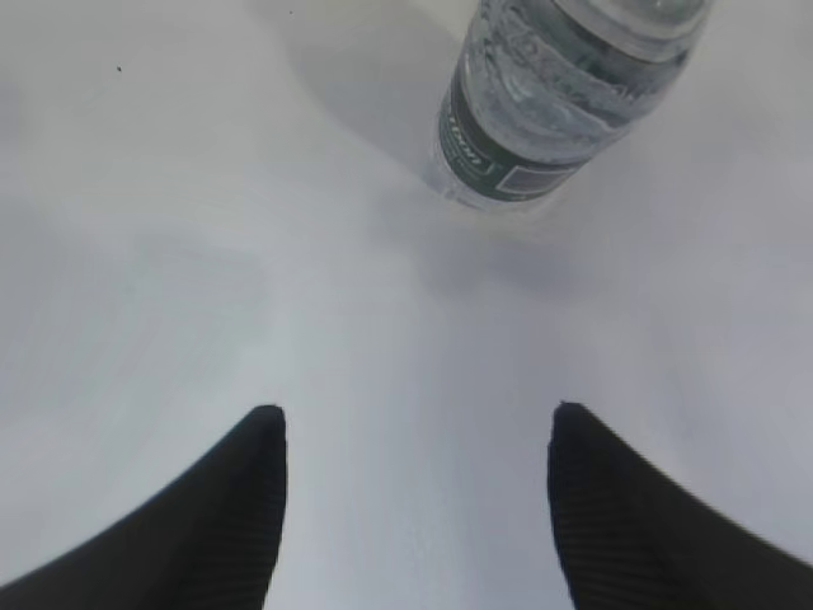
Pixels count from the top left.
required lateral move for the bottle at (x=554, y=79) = right
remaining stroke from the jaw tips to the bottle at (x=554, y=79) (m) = 0.061
